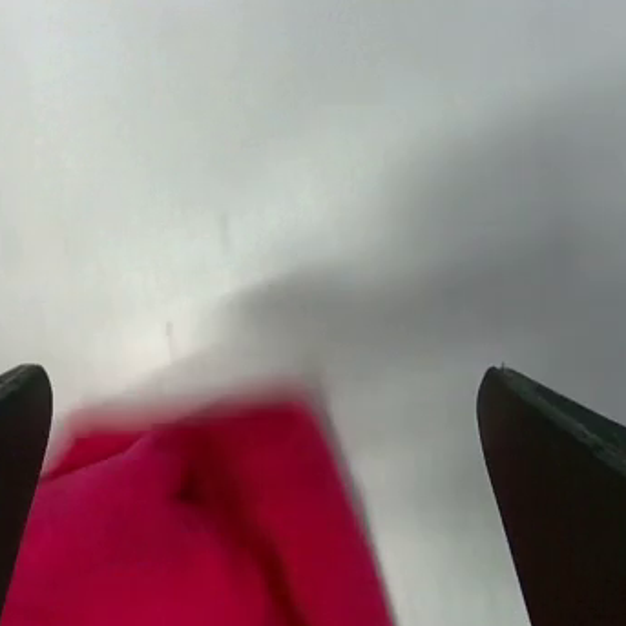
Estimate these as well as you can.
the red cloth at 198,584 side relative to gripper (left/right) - Left.
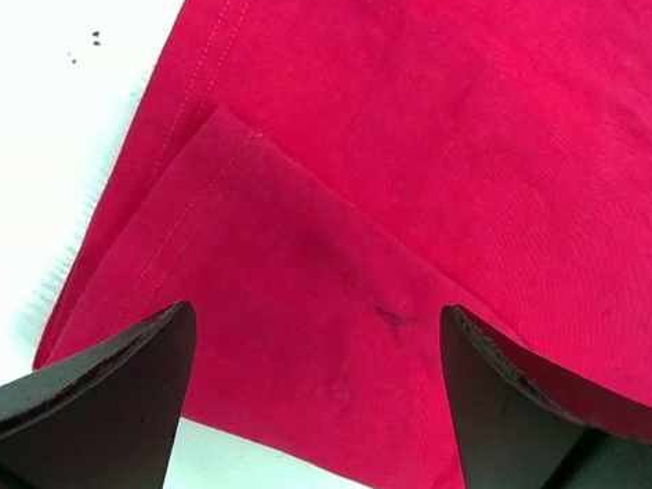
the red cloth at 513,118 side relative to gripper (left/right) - Right.
